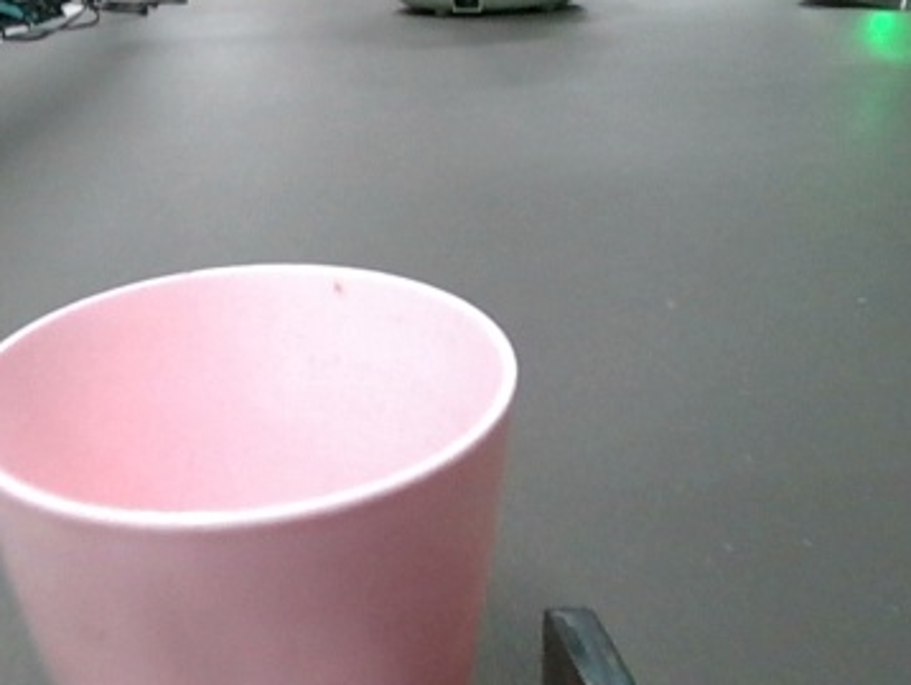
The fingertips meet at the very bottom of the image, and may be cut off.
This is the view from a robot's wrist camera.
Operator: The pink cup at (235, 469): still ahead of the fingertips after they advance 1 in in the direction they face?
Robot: Nope.
